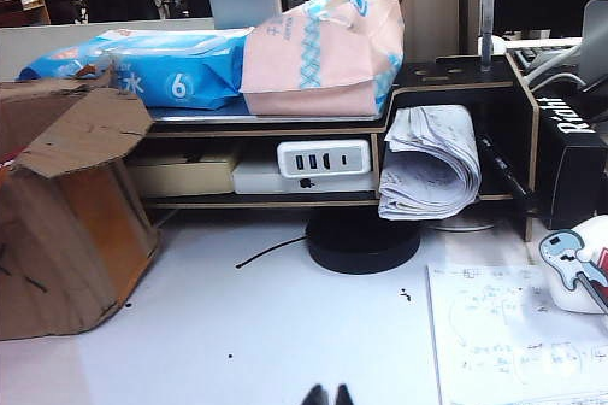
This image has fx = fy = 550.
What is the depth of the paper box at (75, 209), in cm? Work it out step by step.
True size ≈ 16.2 cm
Endpoints: (75, 101), (75, 332)
Size in the image = 332 - 101 = 231 px
Distance = focal length · true size / size in the image = 550 · 16.2 / 231 = 38.6 cm
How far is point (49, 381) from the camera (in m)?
0.350
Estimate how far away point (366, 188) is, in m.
0.478
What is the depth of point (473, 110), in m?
0.552
